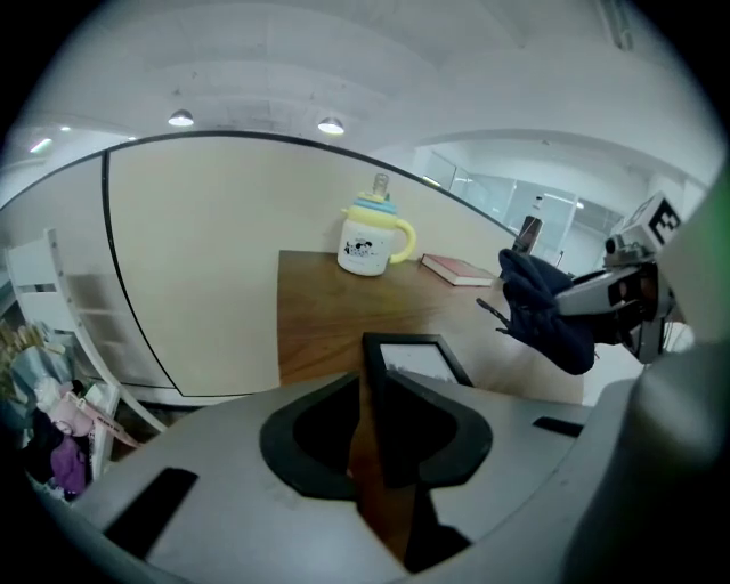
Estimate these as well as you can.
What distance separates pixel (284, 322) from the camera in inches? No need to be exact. About 8 inches.
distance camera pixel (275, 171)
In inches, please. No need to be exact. Roughly 12 inches from the viewpoint.
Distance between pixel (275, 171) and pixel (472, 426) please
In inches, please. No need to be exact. The distance is about 19 inches.
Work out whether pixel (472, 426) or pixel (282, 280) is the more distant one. The more distant is pixel (282, 280).
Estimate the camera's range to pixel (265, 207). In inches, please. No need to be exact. Around 13 inches.
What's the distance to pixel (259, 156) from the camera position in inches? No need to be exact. Around 11 inches.
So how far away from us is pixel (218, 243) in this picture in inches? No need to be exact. 13 inches.
